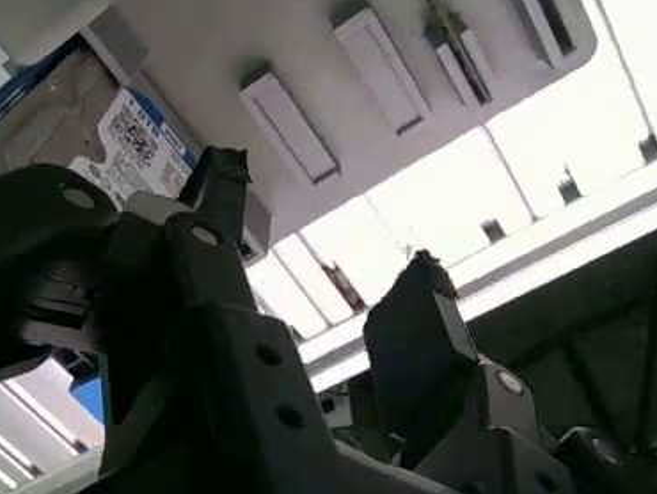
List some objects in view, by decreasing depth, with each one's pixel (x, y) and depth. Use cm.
1. white plastic fixture: [267, 98], 30.0 cm
2. white plastic fixture: [363, 36], 28.7 cm
3. white plastic fixture: [471, 43], 27.3 cm

